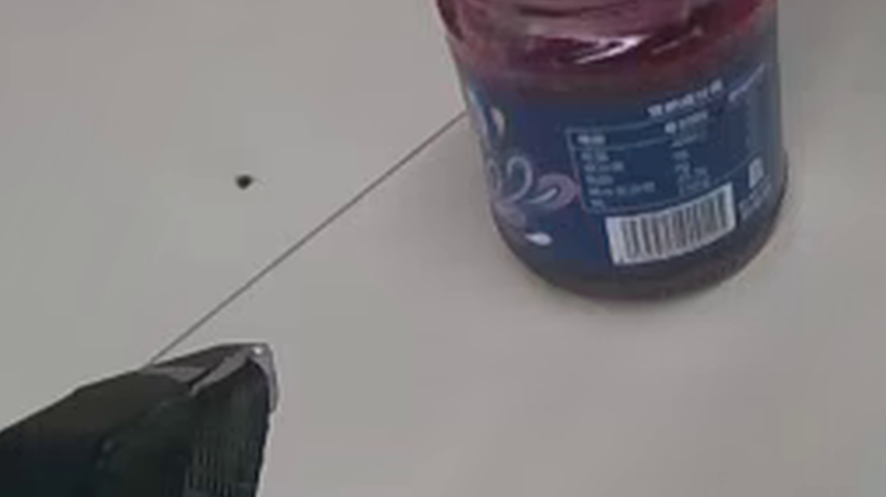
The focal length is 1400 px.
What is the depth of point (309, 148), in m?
0.304
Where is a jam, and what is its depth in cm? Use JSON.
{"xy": [611, 47], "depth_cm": 21.6}
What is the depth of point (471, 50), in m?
0.224
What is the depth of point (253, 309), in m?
0.272
